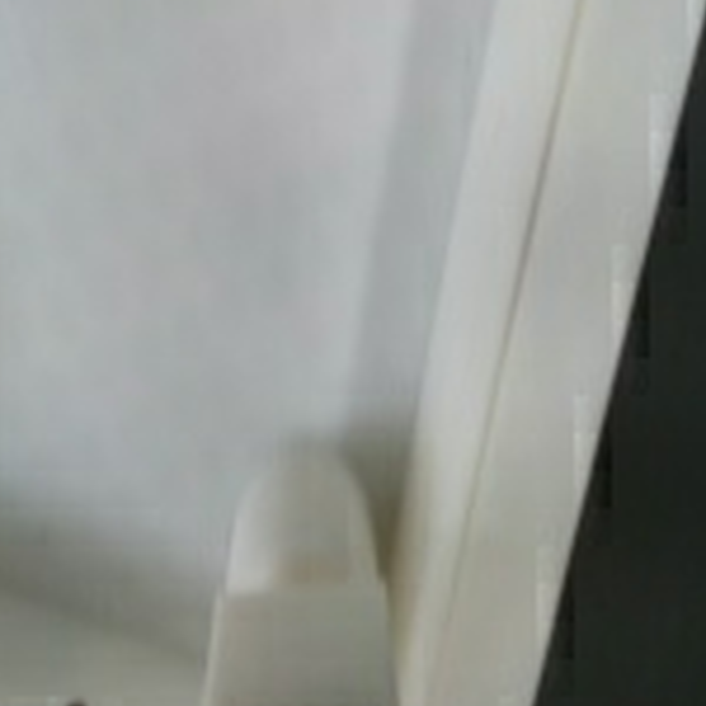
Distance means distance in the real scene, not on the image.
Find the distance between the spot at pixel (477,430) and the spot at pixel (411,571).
0.025 m.
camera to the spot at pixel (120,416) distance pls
0.157 m.
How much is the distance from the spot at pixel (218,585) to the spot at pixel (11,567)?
0.044 m.
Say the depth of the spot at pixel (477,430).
0.135 m.
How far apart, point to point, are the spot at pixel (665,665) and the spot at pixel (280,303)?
0.108 m.
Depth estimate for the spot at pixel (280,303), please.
0.156 m.
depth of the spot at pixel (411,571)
0.149 m.
